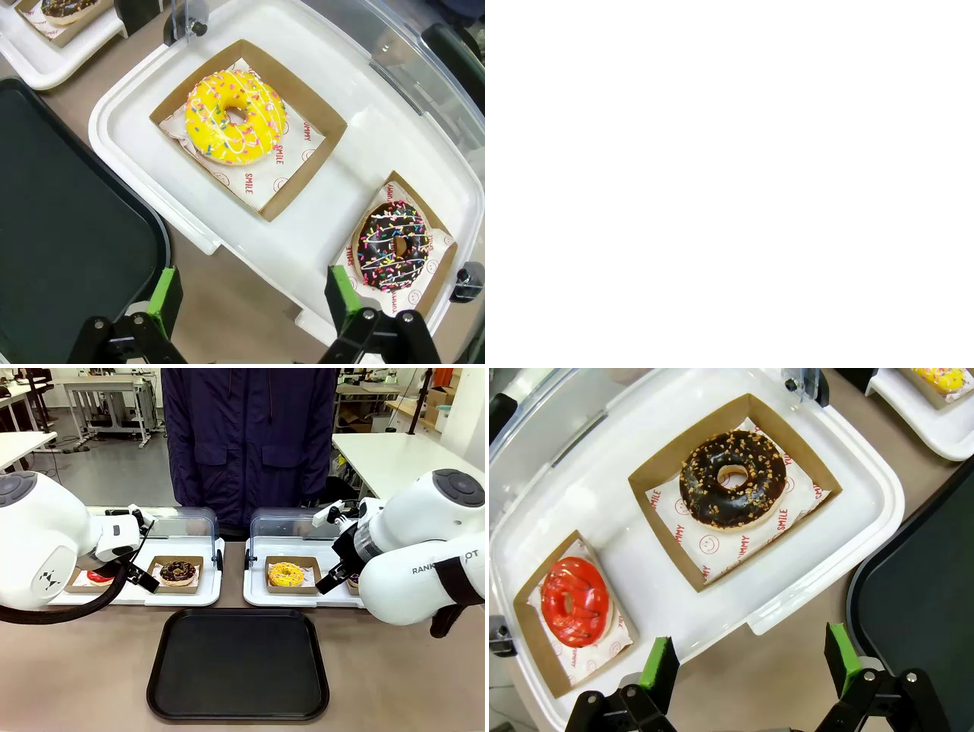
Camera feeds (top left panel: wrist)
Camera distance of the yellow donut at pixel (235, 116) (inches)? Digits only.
10.2
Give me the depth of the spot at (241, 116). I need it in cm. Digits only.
25.8
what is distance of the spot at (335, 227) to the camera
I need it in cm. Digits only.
26.4
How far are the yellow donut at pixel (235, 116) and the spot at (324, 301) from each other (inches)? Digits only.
7.9
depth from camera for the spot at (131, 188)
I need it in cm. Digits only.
23.8
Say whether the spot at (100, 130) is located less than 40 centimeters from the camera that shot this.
Yes.
